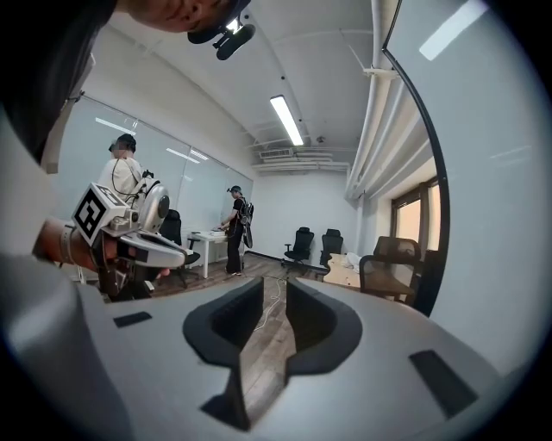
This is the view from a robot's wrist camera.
camera-to-point at column 260, row 166 distance: 3.6 meters
the point at column 266, row 300 depth (from camera): 1.7 meters
more distant: the point at column 333, row 176 or the point at column 241, row 124: the point at column 333, row 176
distance from camera to the point at column 177, row 163: 1.9 meters
distance from camera to the point at column 295, row 212: 3.6 meters
the point at column 266, row 300 / the point at column 177, row 163 distance: 2.7 meters
camera depth of the point at column 200, row 175: 2.4 meters
